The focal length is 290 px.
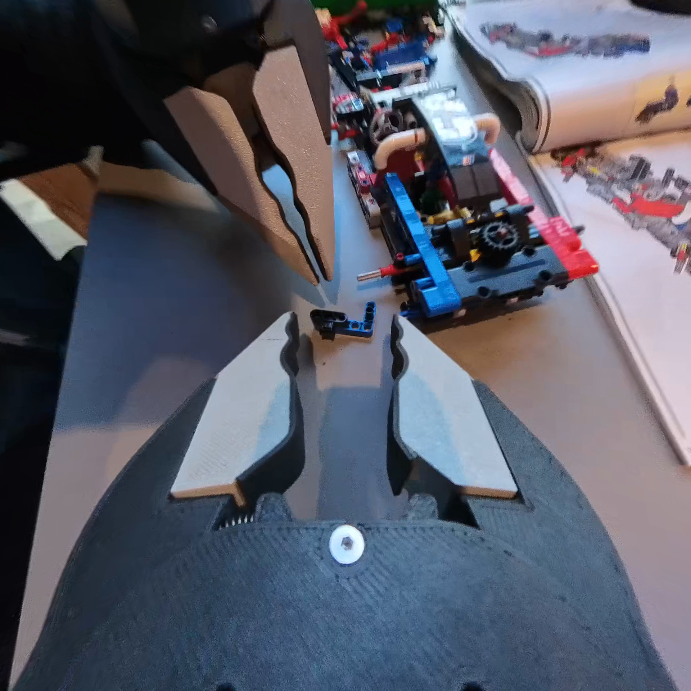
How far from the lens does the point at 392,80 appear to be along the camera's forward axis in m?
0.252

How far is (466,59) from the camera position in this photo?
312 mm

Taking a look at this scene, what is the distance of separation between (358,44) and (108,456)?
45.2 cm

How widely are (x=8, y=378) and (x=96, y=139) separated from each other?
225mm

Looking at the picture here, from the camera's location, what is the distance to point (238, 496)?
62 millimetres

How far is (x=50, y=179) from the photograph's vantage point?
2.515 feet

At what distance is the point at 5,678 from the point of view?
200mm

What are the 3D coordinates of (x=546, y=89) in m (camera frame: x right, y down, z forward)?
(0.151, -0.192, 0.218)

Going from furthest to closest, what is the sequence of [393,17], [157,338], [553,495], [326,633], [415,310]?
[393,17]
[157,338]
[415,310]
[553,495]
[326,633]

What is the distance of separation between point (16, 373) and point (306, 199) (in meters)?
0.243

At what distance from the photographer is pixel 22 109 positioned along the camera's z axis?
9.26 inches

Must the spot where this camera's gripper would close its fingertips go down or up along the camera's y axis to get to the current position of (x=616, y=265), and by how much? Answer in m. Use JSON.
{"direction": "up", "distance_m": 0.039}

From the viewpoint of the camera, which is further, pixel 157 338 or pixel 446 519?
pixel 157 338

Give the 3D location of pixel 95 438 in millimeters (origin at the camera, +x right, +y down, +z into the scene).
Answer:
(-149, 55, 173)

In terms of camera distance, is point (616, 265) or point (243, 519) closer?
point (243, 519)

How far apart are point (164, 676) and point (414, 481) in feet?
0.172

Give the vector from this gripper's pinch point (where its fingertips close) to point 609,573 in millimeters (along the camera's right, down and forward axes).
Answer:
(46, 53, -103)

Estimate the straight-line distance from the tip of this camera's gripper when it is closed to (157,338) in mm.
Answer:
136

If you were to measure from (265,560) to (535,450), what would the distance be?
0.065 meters

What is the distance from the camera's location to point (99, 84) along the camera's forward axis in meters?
0.223

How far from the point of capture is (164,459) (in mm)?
68

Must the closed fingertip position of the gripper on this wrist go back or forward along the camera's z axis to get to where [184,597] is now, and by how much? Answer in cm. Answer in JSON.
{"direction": "back", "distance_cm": 10.9}

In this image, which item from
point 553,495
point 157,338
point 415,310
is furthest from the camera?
point 157,338

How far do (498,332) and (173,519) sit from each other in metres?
0.187

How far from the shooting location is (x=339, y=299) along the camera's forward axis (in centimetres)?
20.1

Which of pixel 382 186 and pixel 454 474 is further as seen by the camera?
pixel 382 186

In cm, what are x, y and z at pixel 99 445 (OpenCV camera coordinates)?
(-14.5, 5.9, 17.1)
